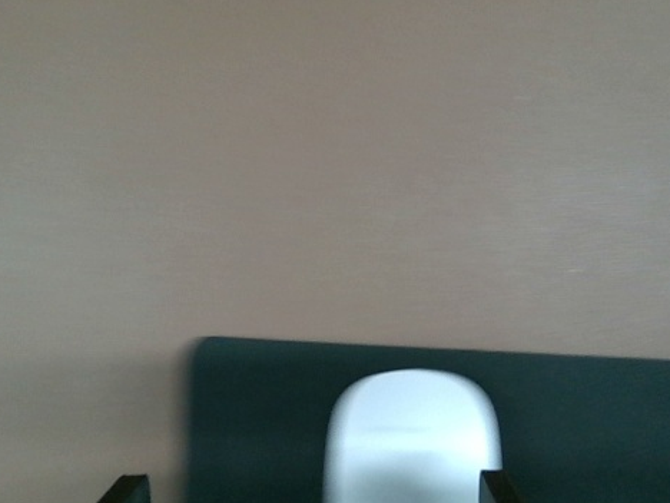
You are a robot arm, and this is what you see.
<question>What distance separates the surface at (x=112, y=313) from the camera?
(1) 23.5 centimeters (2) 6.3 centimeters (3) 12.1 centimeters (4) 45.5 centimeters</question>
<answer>1</answer>
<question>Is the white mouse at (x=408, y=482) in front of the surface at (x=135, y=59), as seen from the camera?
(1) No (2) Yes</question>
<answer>2</answer>
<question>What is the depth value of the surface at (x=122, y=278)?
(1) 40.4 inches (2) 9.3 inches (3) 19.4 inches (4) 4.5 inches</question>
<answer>2</answer>
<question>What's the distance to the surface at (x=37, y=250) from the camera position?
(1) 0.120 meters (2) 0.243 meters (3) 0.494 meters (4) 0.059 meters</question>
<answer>2</answer>
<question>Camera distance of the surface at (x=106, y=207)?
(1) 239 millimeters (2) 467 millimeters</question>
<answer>1</answer>
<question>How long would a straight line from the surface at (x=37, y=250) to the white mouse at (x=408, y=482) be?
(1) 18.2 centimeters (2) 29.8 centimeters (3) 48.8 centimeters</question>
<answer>1</answer>
